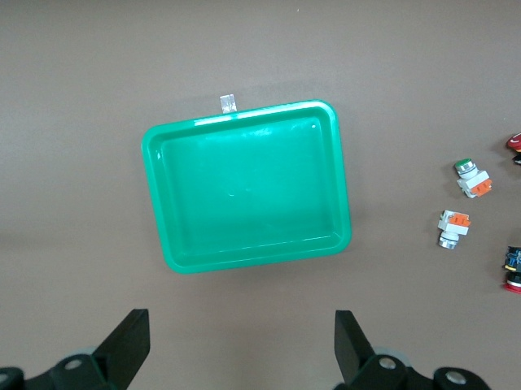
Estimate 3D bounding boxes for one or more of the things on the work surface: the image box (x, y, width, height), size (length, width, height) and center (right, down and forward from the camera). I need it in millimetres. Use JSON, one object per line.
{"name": "white orange toy", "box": [438, 210, 33, 39], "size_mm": [66, 47, 17], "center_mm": [338, 62, 554]}
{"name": "green plastic tray", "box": [142, 101, 209, 172], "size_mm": [329, 263, 34], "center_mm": [-22, -9, 551]}

